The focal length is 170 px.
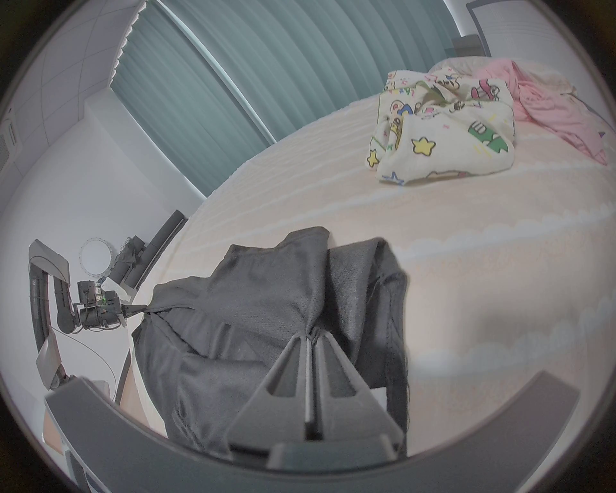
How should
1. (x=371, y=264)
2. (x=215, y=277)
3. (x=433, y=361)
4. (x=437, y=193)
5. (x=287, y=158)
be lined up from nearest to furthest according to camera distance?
(x=433, y=361) → (x=371, y=264) → (x=437, y=193) → (x=215, y=277) → (x=287, y=158)

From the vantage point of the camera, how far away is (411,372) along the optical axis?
6.7 centimetres

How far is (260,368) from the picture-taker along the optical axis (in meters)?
0.104

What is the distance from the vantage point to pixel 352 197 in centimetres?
18.7

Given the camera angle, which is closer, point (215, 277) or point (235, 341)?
point (235, 341)

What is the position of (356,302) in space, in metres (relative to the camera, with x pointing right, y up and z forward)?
(0.030, -0.034, 0.095)

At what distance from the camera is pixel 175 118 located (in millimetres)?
1279

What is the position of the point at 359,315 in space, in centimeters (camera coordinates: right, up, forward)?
(3.1, -4.1, 9.1)

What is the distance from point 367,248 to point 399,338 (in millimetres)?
61

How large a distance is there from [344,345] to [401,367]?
34 mm

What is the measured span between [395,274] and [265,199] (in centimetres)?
30.9

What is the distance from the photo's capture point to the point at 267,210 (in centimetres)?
29.6

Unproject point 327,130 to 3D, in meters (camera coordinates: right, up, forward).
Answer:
(0.073, 0.415, 0.523)

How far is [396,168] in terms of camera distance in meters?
0.139

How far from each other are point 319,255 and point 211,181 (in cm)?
252.7

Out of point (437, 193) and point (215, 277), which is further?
point (215, 277)

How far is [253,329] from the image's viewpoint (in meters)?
0.126

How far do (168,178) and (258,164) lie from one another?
2.020 meters

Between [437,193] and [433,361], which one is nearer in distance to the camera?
[433,361]

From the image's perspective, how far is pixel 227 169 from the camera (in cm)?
186.5

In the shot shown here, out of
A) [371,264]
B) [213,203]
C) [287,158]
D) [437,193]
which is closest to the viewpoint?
[371,264]

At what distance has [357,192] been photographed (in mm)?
188

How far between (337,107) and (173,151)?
85.57 inches
